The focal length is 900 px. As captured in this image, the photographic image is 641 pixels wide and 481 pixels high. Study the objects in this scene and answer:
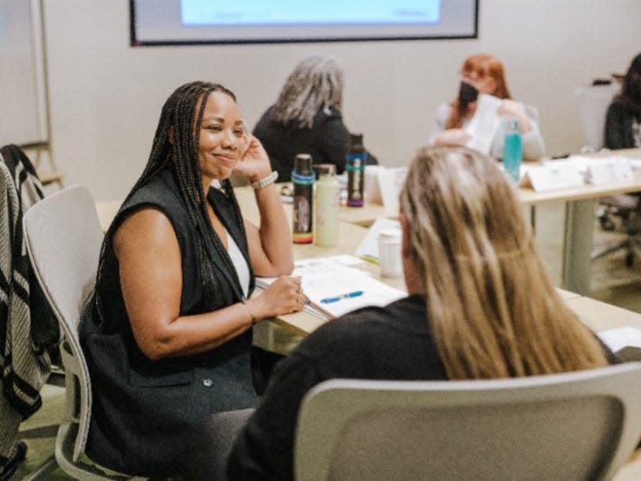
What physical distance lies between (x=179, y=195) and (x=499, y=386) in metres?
1.15

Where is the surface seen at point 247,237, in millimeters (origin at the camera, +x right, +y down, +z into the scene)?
(-184, -8, 2291)

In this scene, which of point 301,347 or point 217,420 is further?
point 217,420

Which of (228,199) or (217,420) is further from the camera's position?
(228,199)

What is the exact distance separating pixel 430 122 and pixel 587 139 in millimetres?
1719

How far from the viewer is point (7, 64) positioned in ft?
15.0

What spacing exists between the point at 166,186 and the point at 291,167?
197 centimetres

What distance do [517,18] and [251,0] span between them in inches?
84.2

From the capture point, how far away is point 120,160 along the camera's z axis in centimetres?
515

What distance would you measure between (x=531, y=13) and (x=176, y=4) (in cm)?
276

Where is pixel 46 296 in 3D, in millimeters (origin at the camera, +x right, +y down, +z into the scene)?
(-519, 106, 1706)

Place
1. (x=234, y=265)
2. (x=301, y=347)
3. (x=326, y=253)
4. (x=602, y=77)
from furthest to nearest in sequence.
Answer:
(x=602, y=77)
(x=326, y=253)
(x=234, y=265)
(x=301, y=347)

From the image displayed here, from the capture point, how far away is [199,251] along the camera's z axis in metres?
1.91

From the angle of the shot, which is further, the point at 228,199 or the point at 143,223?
the point at 228,199

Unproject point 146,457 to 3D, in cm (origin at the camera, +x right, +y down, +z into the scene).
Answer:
(-35, 43, 179)

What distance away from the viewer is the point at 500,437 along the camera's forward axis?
39.8 inches

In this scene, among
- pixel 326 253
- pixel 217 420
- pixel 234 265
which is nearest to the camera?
pixel 217 420

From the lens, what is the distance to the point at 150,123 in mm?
5181

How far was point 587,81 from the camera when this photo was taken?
273 inches

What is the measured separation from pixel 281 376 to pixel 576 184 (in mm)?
2672

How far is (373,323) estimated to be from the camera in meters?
1.18

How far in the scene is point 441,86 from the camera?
6204mm

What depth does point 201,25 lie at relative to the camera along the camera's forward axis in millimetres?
5177
